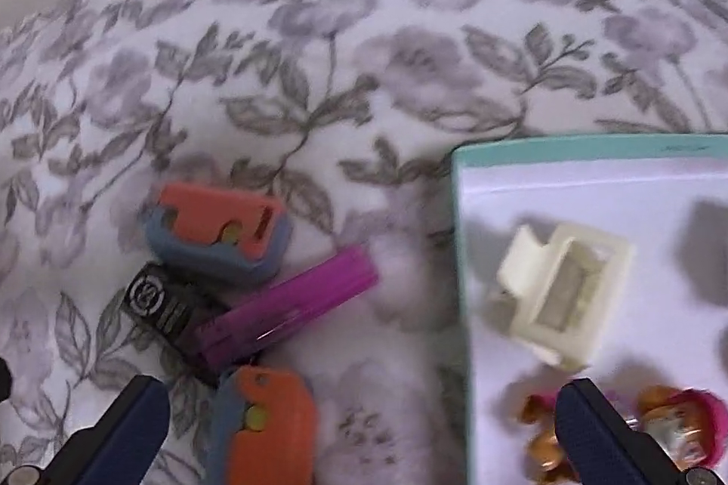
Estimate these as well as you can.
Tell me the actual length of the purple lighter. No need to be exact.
about 3 inches
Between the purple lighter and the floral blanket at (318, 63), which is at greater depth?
the floral blanket
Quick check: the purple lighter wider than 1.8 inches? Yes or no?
no
